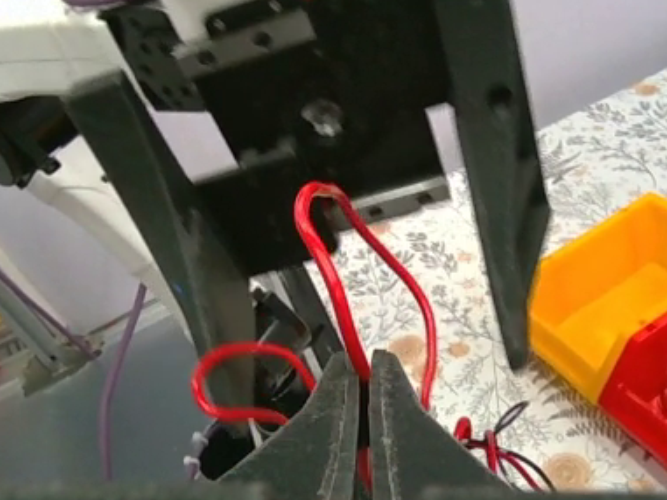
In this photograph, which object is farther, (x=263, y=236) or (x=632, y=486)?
(x=632, y=486)

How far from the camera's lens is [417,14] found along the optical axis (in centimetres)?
21.3

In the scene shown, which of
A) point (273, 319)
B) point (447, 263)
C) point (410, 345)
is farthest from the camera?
point (447, 263)

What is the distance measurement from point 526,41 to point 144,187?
31.40 inches

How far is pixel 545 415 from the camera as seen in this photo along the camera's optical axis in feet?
1.89

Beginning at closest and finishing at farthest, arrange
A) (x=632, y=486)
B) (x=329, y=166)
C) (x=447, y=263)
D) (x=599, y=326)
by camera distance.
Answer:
(x=329, y=166), (x=632, y=486), (x=599, y=326), (x=447, y=263)

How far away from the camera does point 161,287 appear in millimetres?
579

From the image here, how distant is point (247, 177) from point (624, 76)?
0.89 m

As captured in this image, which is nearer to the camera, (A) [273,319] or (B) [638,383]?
(B) [638,383]

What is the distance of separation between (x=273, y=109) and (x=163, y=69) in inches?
4.82

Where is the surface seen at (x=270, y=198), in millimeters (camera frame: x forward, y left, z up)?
(255, 23, 19)

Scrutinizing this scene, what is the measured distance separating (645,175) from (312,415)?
2.525 feet

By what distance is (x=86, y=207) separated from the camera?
0.54m

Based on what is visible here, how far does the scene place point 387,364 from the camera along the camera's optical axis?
0.13 meters

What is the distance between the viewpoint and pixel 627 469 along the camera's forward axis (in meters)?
0.51

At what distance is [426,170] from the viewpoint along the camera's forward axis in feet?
0.85

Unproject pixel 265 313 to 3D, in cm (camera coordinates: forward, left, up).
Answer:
(58.4, 5.7, -5.4)

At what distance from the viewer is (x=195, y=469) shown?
66.8 centimetres

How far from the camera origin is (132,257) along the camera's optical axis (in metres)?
0.56

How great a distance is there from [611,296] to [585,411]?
0.14m

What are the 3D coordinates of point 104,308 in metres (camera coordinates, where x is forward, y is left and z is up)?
(0.918, 0.300, -0.078)

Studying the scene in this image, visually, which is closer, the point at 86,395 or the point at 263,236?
the point at 263,236

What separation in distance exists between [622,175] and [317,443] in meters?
0.78
